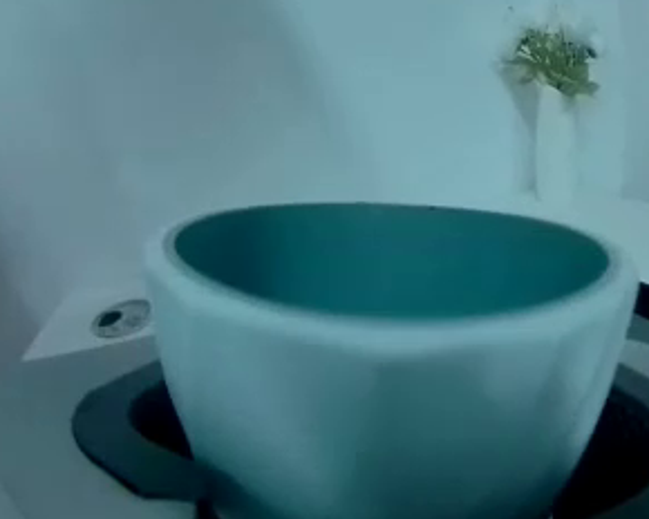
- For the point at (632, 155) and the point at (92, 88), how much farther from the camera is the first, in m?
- 0.066 meters farther.
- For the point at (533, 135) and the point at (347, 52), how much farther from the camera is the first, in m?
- 0.113 meters farther.
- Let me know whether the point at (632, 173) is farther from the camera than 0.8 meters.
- No.
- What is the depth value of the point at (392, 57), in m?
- Roughly 0.402 meters from the viewpoint.
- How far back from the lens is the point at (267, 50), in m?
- Estimated at 0.367 meters.
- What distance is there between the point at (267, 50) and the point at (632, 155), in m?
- Best guess: 0.605 meters.
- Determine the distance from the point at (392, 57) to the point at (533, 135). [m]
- Close to 0.311 meters.
